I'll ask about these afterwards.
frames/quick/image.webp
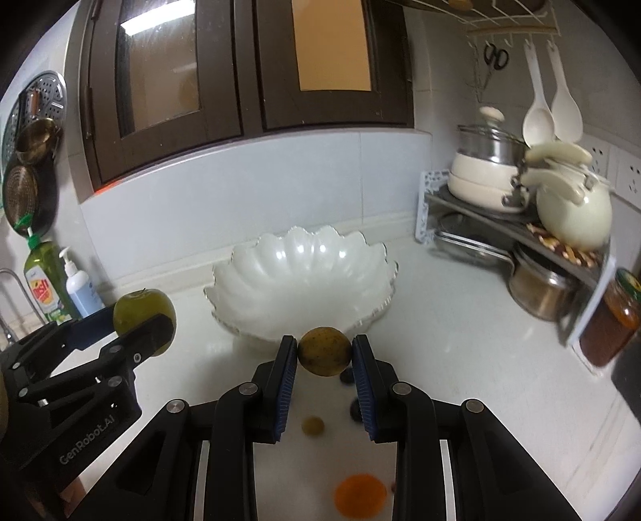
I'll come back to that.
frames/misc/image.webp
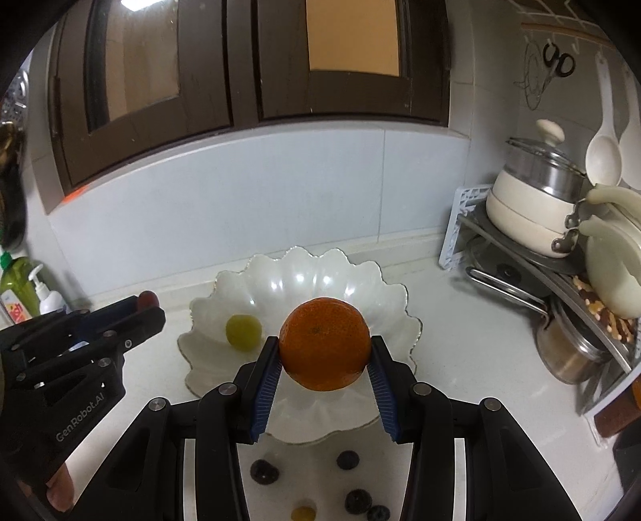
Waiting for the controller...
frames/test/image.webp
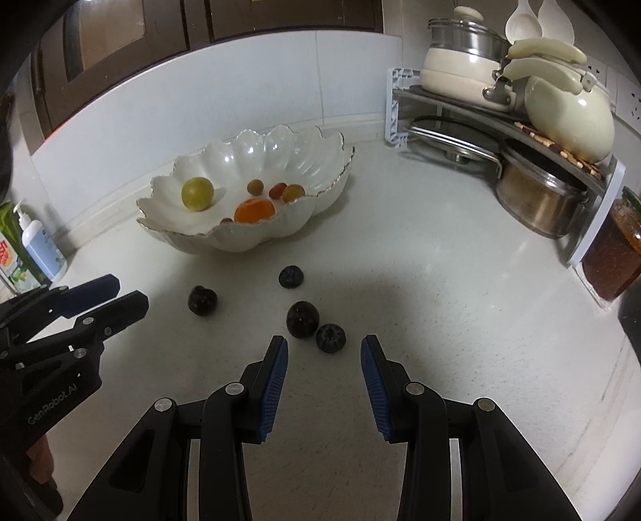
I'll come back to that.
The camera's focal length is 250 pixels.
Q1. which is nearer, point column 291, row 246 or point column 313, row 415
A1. point column 313, row 415

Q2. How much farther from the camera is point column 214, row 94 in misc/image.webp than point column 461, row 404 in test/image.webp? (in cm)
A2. 20.1cm

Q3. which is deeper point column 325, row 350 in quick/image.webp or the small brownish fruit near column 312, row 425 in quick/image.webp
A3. the small brownish fruit near column 312, row 425 in quick/image.webp

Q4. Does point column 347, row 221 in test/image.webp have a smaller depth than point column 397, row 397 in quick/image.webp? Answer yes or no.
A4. no

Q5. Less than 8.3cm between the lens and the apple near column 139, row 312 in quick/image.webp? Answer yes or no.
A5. no

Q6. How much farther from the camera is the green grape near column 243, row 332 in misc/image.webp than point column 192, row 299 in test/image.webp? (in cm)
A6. 9.2cm

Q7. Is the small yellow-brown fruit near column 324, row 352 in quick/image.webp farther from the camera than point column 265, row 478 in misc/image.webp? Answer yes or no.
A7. no

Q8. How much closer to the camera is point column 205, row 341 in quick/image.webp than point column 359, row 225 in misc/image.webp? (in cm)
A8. 6.8cm

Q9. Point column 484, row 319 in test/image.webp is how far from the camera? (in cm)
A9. 18.9cm

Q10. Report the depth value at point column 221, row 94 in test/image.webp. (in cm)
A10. 30.5cm

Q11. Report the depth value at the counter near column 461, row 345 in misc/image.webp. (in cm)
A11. 31.1cm

